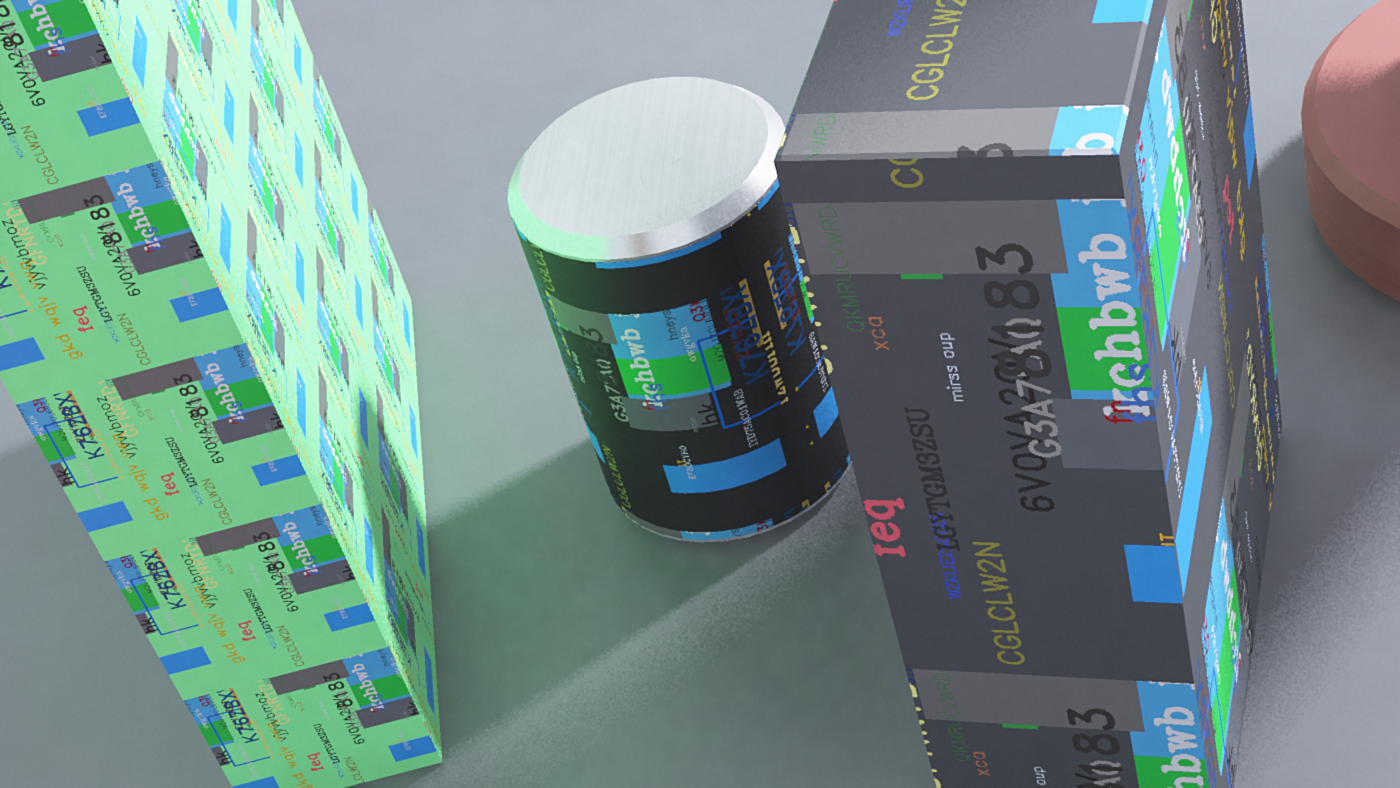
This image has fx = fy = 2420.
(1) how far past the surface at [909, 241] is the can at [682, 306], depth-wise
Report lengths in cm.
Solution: About 16.6 cm.
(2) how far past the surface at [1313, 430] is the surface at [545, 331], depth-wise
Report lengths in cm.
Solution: About 10.6 cm.
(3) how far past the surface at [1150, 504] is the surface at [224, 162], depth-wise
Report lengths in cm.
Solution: About 9.0 cm.
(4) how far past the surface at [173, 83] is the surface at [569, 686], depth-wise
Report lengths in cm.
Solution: About 10.9 cm.
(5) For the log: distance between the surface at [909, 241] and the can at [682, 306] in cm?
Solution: About 17.1 cm.
